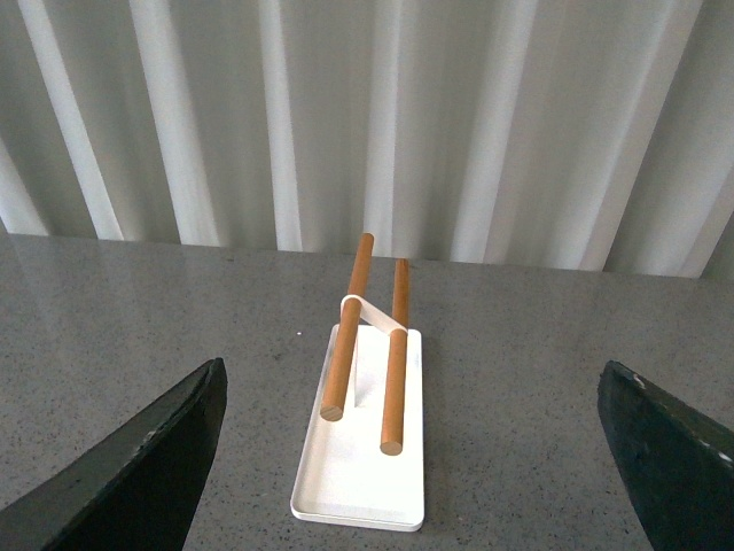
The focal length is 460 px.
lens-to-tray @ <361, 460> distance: 39.5 cm
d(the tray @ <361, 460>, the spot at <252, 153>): 47.0 cm
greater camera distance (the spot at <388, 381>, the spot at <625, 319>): The spot at <625, 319>
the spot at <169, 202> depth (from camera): 71.9 cm
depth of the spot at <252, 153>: 67.2 cm
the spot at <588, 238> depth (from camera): 66.8 cm
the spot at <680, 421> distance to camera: 7.7 cm
